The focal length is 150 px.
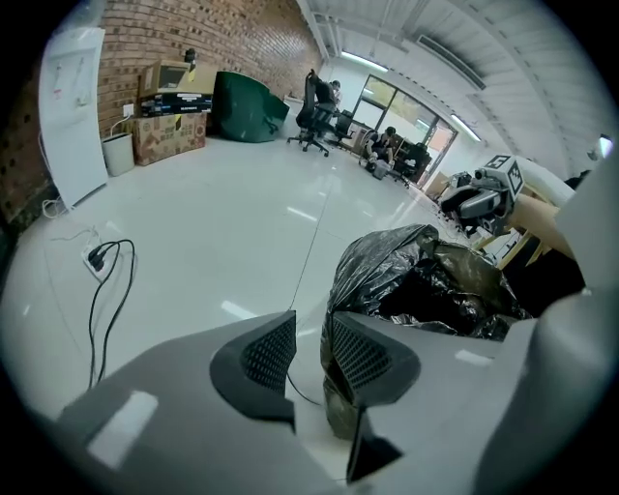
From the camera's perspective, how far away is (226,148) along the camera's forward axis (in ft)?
3.690

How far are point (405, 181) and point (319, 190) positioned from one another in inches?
137.68

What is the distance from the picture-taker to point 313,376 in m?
0.273

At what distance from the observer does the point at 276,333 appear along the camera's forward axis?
8.4 cm

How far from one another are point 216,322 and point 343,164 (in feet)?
7.866

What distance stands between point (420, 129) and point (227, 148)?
569.5 cm

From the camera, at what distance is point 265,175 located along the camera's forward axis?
0.918 metres

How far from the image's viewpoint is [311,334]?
0.346 m

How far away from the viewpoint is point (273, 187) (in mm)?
829

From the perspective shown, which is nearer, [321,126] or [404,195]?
[321,126]

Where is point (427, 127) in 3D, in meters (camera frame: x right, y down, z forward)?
(3.859, -3.843, 3.281)

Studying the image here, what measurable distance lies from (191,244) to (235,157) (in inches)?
38.16

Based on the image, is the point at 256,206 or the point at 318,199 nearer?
the point at 256,206

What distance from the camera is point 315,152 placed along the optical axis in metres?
2.102

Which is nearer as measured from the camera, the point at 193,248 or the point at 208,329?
the point at 208,329

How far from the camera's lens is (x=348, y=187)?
1.317 meters

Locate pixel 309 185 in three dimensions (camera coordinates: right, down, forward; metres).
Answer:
(-0.017, -0.421, 1.023)
